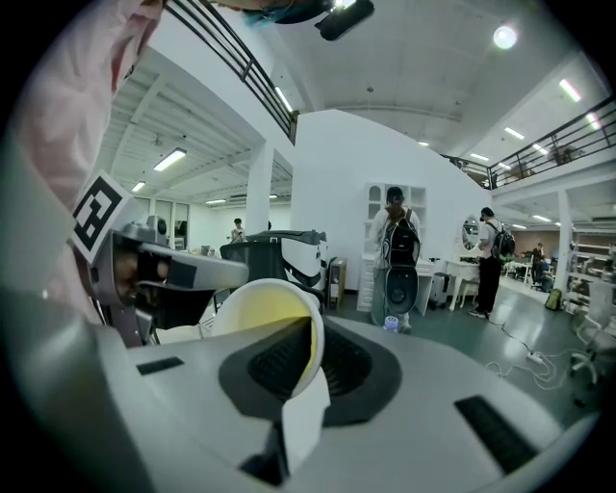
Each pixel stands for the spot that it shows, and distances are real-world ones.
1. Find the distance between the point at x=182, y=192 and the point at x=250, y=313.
6.44 metres
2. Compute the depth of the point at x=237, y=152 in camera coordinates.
2.30 metres
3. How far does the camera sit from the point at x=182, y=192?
4.01 metres
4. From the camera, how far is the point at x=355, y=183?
2.26 metres
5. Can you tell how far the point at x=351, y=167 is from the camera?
2.26 metres
